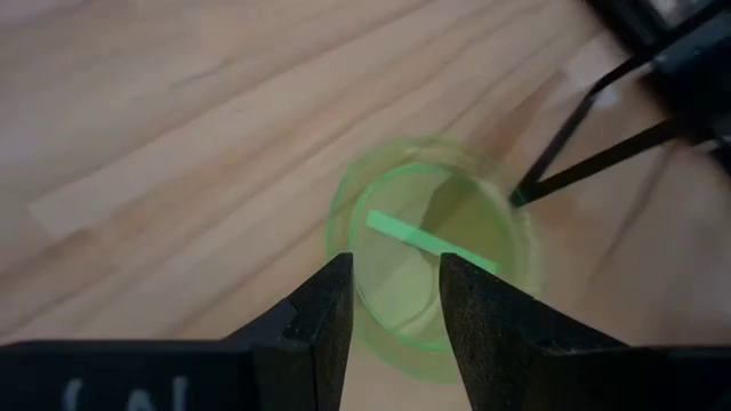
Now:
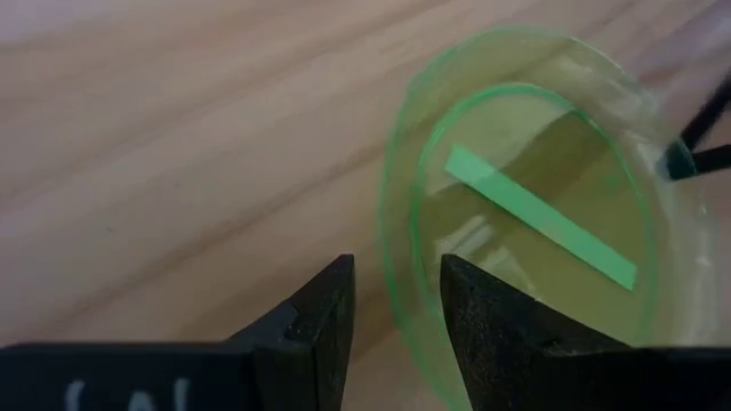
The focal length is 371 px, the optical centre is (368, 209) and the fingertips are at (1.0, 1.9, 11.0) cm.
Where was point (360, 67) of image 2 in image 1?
[309, 175]
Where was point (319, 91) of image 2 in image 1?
[286, 195]
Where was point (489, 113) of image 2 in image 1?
[393, 186]
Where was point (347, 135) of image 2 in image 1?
[304, 216]
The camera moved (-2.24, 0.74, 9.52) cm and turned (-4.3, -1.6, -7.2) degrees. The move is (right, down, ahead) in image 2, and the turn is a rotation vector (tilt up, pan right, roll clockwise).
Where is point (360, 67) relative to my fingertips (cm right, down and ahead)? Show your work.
In image 1: (309, 175)
Lens distortion: small
With the camera's turn undone = (309, 175) rotated by (4.3, 1.6, 7.2) degrees = (325, 140)
Disparity in y = 140 − 67 = 73 px
Pixels from centre = 140 − 209 = -69 px
Depth = (focal length × move down − pixels from centre × move ahead) ÷ disparity = (371 × 0.74 − (-69) × 9.52) ÷ 73 = (274.54 − (-656.88)) ÷ 73 = 931.42 ÷ 73 = 12.8 cm
Right of the camera = (x − centre x) × depth ÷ focal length = (360 − 368) × 12.8 ÷ 371 = -0.3 cm
Down from the camera = (y − centre y) × depth ÷ focal length = (67 − 209) × 12.8 ÷ 371 = -4.9 cm
From the fingertips = (right, down, depth) − fingertips = (-0.3, -4.9, 12.8) − (1.0, 1.9, 11.0) = (-1.3, -6.8, 1.8) cm
Between the fingers? no
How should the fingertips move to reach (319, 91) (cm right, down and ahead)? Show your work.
In image 1: (286, 195)
Lens distortion: small
With the camera's turn undone = (286, 195) rotated by (4.3, 1.6, 7.2) degrees = (300, 158)
Disparity in y = 158 − 91 = 67 px
Pixels from centre = 158 − 209 = -51 px
Depth = (focal length × move down − pixels from centre × move ahead) ÷ disparity = (371 × 0.74 − (-51) × 9.52) ÷ 67 = (274.54 − (-485.52)) ÷ 67 = 760.06 ÷ 67 = 11.3 cm
Right of the camera = (x − centre x) × depth ÷ focal length = (319 − 368) × 11.3 ÷ 371 = -1.5 cm
Down from the camera = (y − centre y) × depth ÷ focal length = (91 − 209) × 11.3 ÷ 371 = -3.6 cm
From the fingertips = (right, down, depth) − fingertips = (-1.5, -3.6, 11.3) − (1.0, 1.9, 11.0) = (-2.5, -5.5, 0.3) cm
Between the fingers? no
